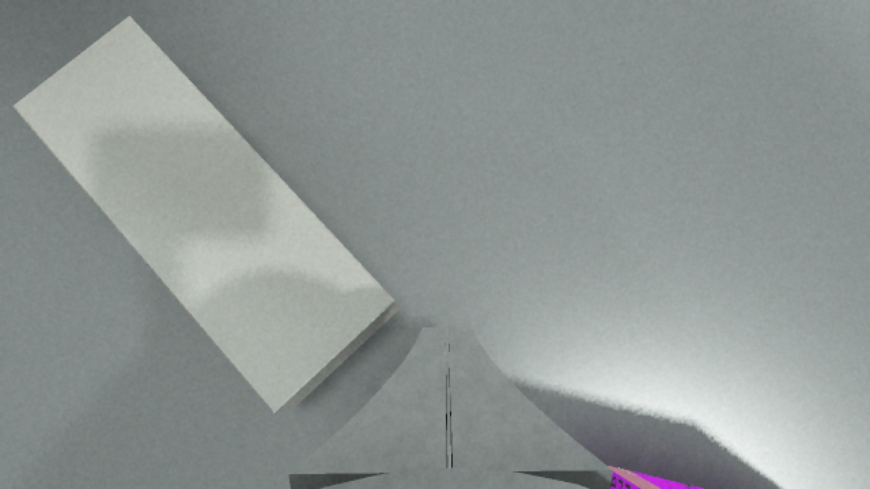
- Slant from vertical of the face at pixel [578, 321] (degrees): 90
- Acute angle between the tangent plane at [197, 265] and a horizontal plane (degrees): 0
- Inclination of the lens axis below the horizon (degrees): 78
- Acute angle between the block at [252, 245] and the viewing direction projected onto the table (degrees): 40
